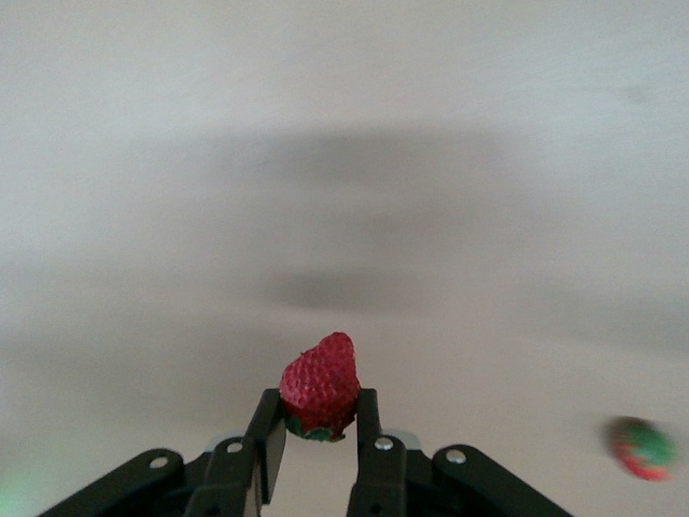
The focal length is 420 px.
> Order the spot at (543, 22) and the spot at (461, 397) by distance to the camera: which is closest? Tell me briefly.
The spot at (543, 22) sits closer.
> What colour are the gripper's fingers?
The gripper's fingers are black.
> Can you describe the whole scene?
Two black gripper fingers reach in from the bottom of the view and hold a strawberry with its leafy end pointing down. Another strawberry, which looks blurry, is near the lower right. The background is a plain, pale surface with soft grey shadows across it.
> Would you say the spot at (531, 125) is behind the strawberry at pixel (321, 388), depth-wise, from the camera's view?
Yes
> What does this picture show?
A black gripper holds a strawberry between its two fingers above a pale surface, with another strawberry off to the right.
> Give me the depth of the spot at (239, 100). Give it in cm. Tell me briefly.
The depth is 29.6 centimeters.
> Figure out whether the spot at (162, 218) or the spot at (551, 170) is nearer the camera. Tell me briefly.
It's the spot at (551, 170).
